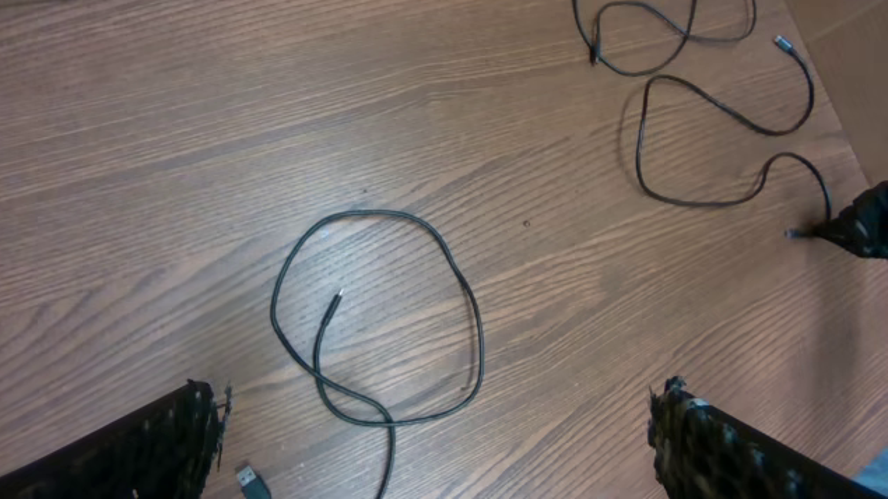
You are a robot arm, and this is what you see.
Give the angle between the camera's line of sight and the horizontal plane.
69 deg
